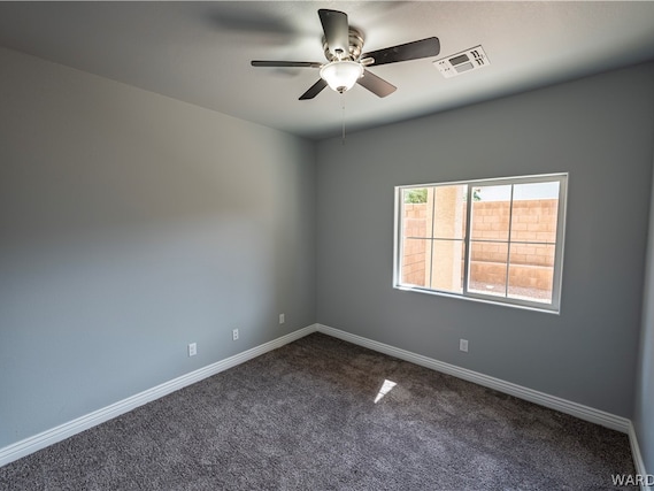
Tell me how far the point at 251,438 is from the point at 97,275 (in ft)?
5.28

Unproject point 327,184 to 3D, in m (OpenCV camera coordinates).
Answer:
(-0.02, -0.77, 3.85)

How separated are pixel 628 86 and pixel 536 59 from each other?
0.70 metres

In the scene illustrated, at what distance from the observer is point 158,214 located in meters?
2.44

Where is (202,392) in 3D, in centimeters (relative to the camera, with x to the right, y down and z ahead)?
(-109, 128, 259)

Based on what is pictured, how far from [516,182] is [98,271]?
3397 millimetres

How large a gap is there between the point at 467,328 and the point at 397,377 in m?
0.81

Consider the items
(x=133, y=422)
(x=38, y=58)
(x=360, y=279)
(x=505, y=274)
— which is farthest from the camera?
(x=360, y=279)

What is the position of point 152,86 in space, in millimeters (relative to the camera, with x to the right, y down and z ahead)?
(-1346, -1215, 2251)

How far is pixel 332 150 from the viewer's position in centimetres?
375

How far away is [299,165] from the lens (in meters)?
3.71

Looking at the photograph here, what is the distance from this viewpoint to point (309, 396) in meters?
2.61

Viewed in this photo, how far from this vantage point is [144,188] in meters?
2.35

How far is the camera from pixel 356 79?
169 centimetres

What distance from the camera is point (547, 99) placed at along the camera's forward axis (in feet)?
7.96

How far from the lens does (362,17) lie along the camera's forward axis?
1568mm

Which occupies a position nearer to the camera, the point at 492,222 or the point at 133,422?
the point at 133,422

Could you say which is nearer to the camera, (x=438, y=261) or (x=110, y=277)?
(x=110, y=277)

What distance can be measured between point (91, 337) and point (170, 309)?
58 centimetres

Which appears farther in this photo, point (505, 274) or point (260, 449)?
point (505, 274)

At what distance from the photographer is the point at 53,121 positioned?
6.20 feet

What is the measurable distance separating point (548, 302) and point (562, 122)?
1.40 m

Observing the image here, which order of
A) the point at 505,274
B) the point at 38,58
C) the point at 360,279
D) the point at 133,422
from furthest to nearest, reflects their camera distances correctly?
1. the point at 360,279
2. the point at 505,274
3. the point at 133,422
4. the point at 38,58
